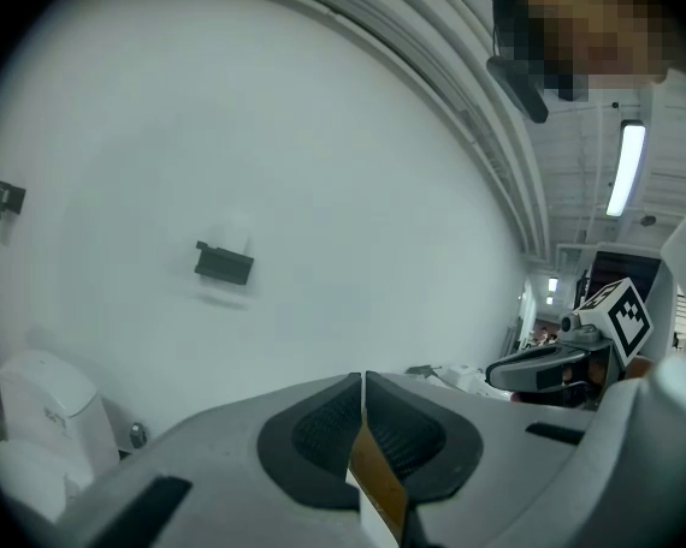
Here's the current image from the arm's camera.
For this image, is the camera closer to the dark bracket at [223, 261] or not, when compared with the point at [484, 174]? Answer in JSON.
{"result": true}
